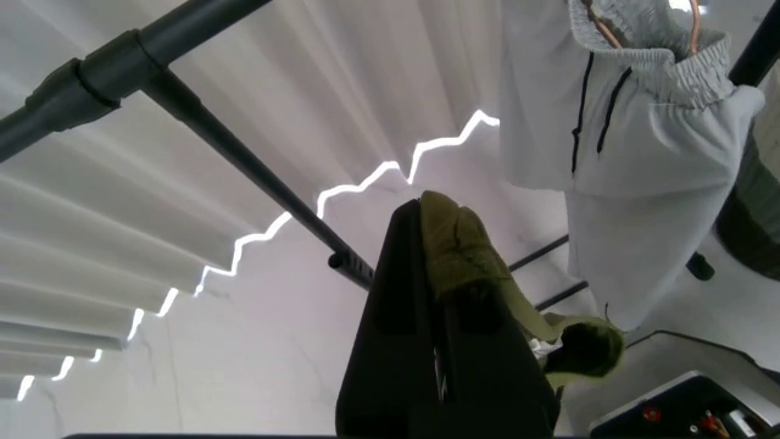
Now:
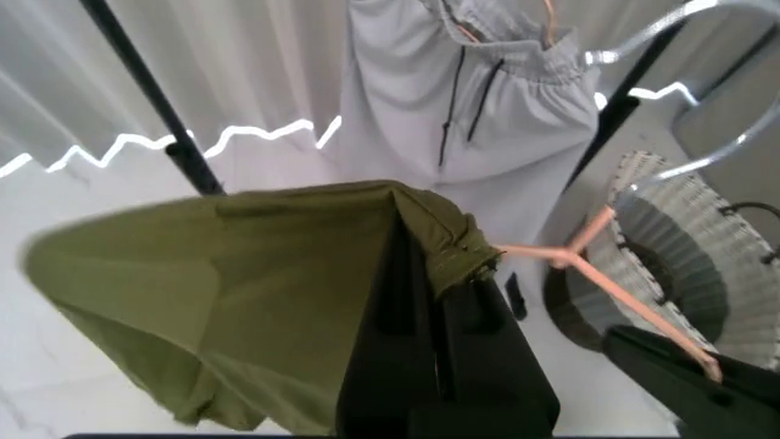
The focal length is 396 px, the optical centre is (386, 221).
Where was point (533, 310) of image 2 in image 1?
[718, 263]
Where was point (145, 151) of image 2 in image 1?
[262, 249]
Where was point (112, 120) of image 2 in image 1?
[228, 233]
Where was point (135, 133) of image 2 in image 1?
[249, 236]
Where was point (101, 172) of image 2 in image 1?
[234, 282]
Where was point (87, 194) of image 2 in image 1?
[231, 306]
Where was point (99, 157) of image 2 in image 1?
[227, 269]
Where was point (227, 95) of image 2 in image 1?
[314, 171]
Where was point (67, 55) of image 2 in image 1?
[180, 197]
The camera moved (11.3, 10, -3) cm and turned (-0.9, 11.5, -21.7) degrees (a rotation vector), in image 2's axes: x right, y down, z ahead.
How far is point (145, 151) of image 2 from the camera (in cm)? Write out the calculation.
Match in image 1: (262, 249)
Lens distortion: small
With the camera's turn undone = (262, 249) rotated by (0.9, -11.5, 21.7) degrees = (169, 177)
Disparity in y = 177 - 151 = 26 px
Pixels from centre = 177 - 221 = -44 px
Depth = (focal length * move down - pixels from centre * move ahead) / disparity = (396 * 10 - (-44) * (-3)) / 26 = (3960 - 132) / 26 = 3828 / 26 = 147.2 cm
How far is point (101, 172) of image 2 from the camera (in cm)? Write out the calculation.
Match in image 1: (234, 282)
Lens distortion: small
With the camera's turn undone = (234, 282) rotated by (0.9, -11.5, 21.7) degrees = (123, 199)
Disparity in y = 199 - 172 = 27 px
Pixels from centre = 199 - 221 = -22 px
Depth = (focal length * move down - pixels from centre * move ahead) / disparity = (396 * 10 - (-22) * (-3)) / 27 = (3960 - 66) / 27 = 3894 / 27 = 144.2 cm
